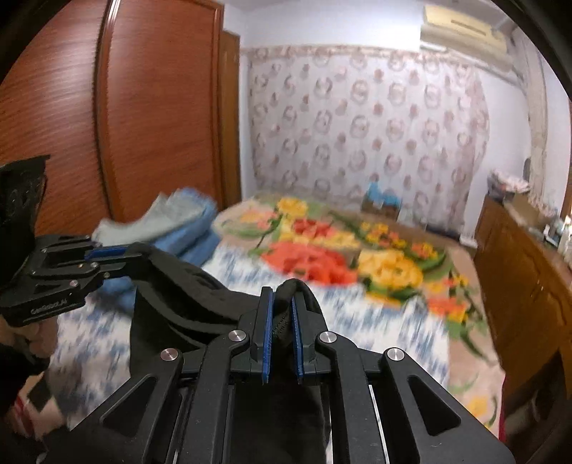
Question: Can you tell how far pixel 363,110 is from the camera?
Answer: 1570 millimeters

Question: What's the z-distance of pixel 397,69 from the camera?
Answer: 1240 millimeters

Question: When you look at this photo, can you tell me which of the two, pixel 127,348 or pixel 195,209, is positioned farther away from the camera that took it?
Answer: Pixel 195,209

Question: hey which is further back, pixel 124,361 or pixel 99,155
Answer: Pixel 99,155

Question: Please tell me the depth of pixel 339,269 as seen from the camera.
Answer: 875 millimeters

